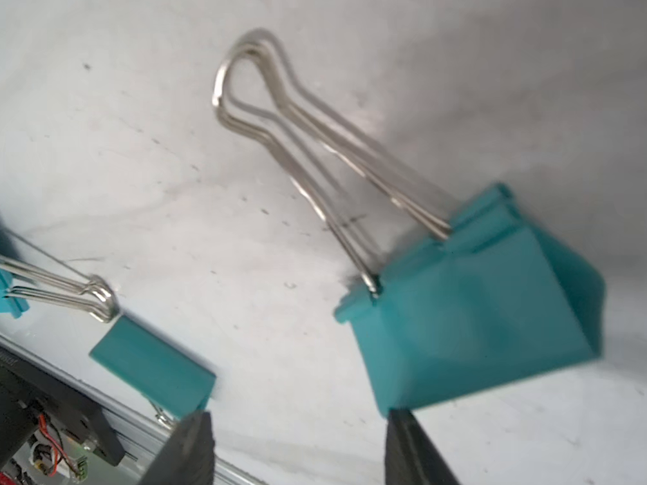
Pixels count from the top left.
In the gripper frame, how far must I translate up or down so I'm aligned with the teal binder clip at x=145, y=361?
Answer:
0.050m down
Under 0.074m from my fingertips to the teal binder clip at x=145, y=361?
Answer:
No
